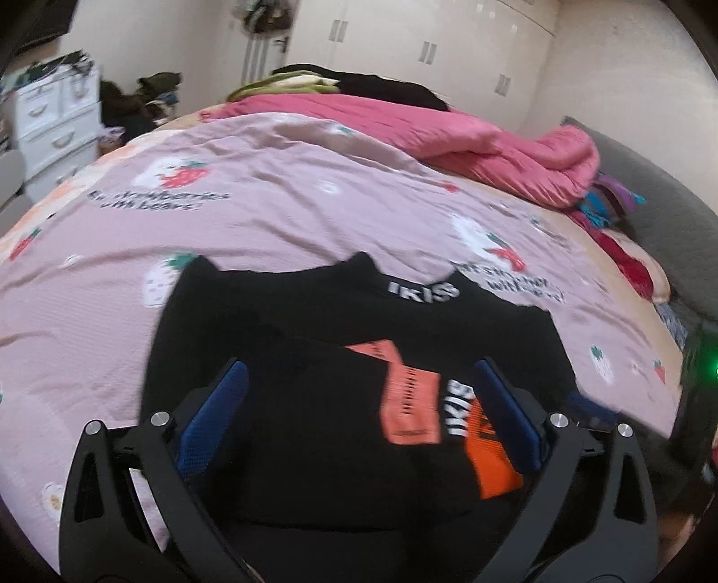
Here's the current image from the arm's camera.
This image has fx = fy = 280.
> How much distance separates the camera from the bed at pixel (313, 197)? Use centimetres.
Estimated at 38.1 centimetres.
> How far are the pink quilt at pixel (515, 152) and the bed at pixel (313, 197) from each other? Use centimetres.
96.6 centimetres or so.
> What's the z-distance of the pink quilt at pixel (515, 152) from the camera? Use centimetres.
The pink quilt at pixel (515, 152) sits about 89.7 centimetres away.
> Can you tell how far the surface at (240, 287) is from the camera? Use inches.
It's roughly 8.6 inches from the lens.
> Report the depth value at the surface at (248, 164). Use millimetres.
It's about 420 millimetres away.
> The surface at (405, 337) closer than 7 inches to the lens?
No.
